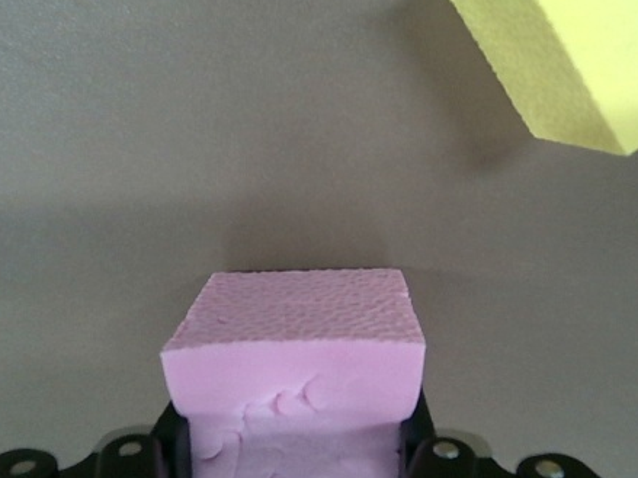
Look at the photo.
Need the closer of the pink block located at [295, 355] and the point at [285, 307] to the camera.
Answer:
The pink block located at [295, 355]
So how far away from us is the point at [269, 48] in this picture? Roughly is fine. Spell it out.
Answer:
One hundred seventy millimetres
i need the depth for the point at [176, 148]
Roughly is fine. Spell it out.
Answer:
One hundred seventy-eight millimetres
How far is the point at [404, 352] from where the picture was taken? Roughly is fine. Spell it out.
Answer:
One hundred twenty-five millimetres
